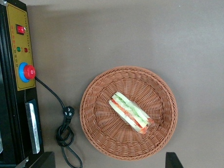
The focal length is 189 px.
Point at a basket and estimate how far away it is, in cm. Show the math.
Position in the image: (98, 121)
Edge pixels: (79, 110), (176, 116)
Size in the image = sqrt((176 - 79)^2 + (116 - 110)^2) = 97 px
Actual size ≈ 29.1 cm
Distance from the camera = focal length * actual size / size in the image = 189 * 29.1 / 97 = 56.7 cm
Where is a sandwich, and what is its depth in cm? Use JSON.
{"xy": [130, 112], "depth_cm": 52.1}
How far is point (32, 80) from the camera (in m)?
0.59
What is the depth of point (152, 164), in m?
0.65
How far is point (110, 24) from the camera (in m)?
0.58
